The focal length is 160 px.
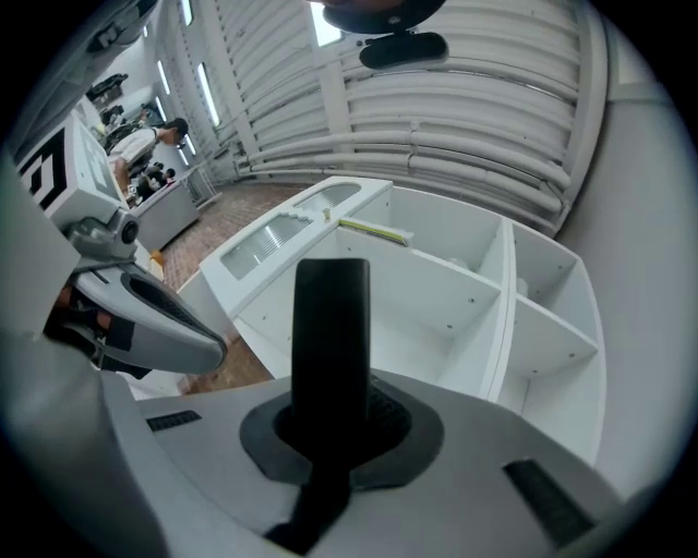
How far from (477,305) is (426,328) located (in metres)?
0.19

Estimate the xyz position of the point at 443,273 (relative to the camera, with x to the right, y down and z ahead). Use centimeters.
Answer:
(18.2, -1.5, 29.6)

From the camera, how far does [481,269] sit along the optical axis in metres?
0.46

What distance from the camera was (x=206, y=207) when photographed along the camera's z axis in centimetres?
201.5

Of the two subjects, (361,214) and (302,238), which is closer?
(302,238)

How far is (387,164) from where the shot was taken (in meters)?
1.03

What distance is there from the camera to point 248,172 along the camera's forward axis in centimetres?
213.2

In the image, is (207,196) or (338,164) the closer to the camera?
(338,164)

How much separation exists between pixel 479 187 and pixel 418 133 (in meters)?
0.51

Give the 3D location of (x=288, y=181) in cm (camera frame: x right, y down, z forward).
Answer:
(-78.9, -127.8, 186.7)

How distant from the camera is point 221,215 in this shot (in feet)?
5.18

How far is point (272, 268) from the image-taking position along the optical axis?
1.037 ft

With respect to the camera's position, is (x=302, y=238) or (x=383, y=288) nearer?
(x=302, y=238)

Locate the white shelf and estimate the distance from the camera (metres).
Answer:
(436, 284), 0.327 metres

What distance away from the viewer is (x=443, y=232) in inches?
21.11

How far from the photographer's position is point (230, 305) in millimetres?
269

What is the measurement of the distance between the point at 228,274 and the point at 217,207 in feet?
7.94

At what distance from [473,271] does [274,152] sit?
222.4 centimetres
